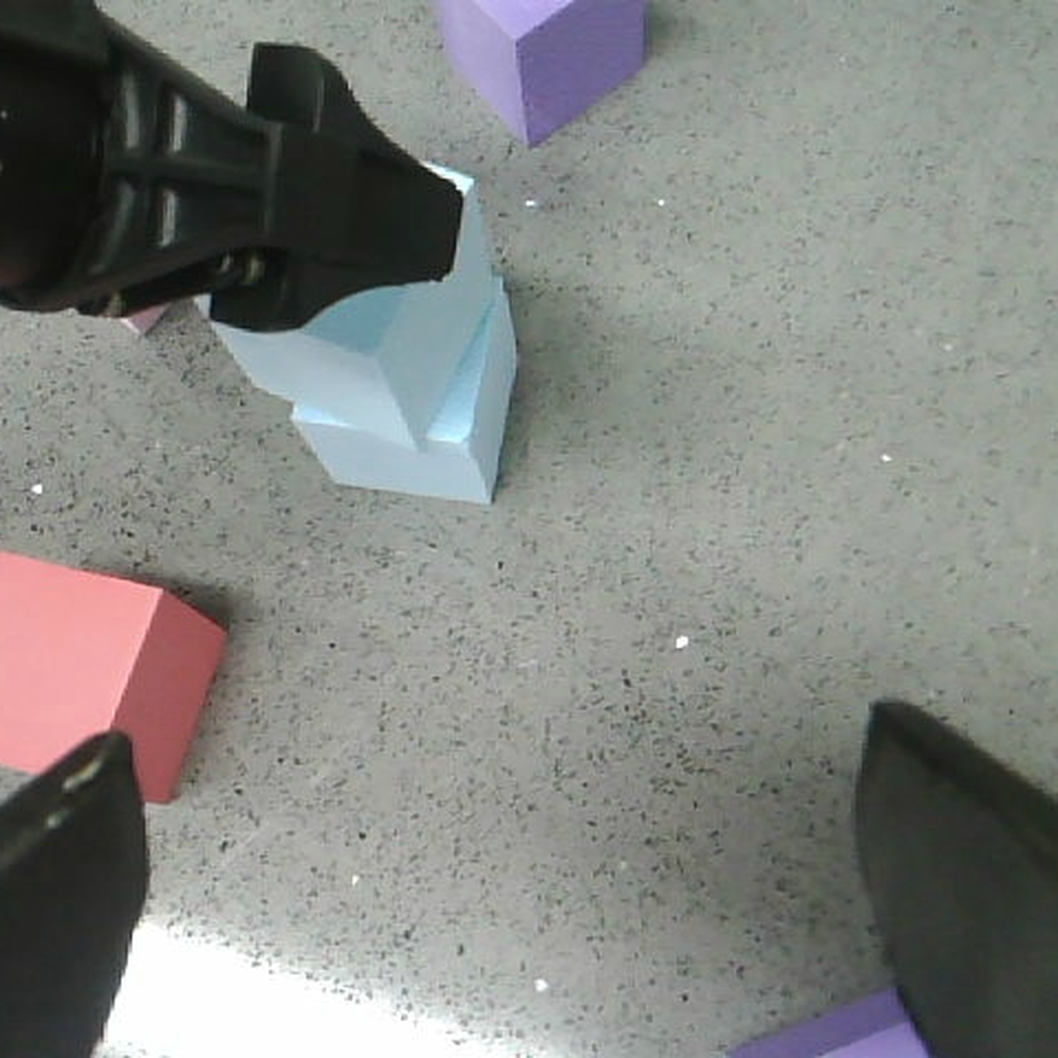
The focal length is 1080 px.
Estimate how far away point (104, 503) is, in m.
0.412
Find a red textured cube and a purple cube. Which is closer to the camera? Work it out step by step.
Red textured cube: at (65, 655), depth ≈ 32.9 cm
Purple cube: at (538, 56), depth ≈ 40.4 cm
Depths: 32.9 < 40.4
Answer: red textured cube
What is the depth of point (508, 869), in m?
0.353
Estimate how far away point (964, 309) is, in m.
0.402
